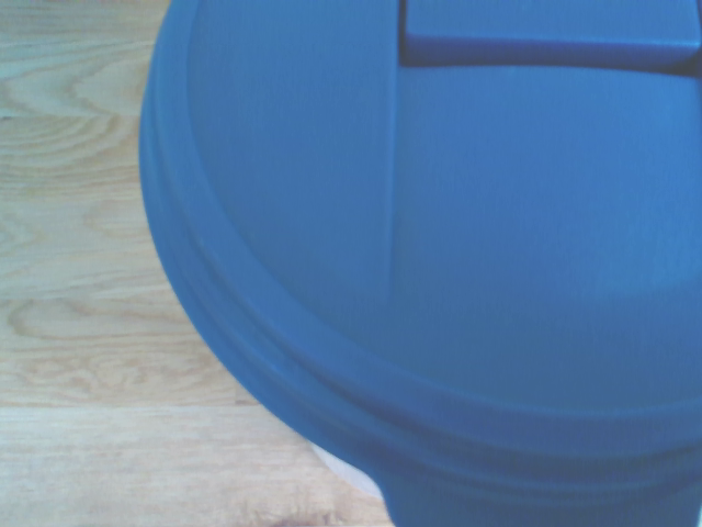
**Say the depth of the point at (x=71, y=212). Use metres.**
It's about 0.325 metres away.

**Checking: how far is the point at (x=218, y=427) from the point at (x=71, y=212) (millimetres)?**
Around 129 millimetres.

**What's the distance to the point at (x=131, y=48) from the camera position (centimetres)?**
About 36.3 centimetres.

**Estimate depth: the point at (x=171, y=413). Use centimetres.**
Looks like 28.9 centimetres.

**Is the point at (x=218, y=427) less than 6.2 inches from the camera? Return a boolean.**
False

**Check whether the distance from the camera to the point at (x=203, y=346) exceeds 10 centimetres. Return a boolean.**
True

